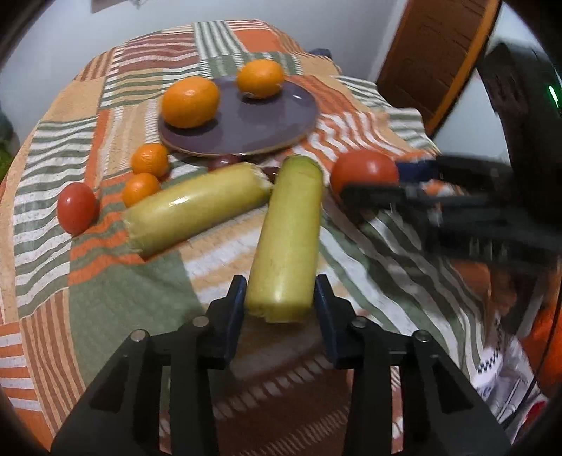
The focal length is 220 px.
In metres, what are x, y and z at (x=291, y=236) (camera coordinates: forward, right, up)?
(0.109, 0.005, -0.005)

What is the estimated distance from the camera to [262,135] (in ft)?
0.689

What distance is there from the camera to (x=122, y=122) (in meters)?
0.224

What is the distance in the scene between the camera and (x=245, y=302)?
0.096m

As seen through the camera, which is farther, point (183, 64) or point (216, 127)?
point (183, 64)

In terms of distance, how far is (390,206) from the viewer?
10.5 centimetres

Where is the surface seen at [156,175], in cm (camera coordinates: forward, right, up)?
(16.0, -10.8, 4.4)

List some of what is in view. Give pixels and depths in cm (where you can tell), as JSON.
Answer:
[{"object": "small red tomato", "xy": [76, 208]}, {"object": "wooden door", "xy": [432, 53]}, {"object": "yellow-green squash", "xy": [288, 239], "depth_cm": 10.9}, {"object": "purple plate", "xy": [267, 123], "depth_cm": 22.5}]

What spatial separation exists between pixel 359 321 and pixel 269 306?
40 mm

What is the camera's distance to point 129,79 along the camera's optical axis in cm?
25.2

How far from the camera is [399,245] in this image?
153 millimetres

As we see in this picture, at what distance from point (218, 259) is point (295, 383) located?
3.49 inches

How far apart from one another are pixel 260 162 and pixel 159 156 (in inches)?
3.60

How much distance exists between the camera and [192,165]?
0.185 metres

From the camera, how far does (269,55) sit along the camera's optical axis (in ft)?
1.173

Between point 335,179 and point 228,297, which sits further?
point 335,179

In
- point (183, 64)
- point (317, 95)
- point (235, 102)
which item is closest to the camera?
point (235, 102)

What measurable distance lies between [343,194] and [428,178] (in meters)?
0.072
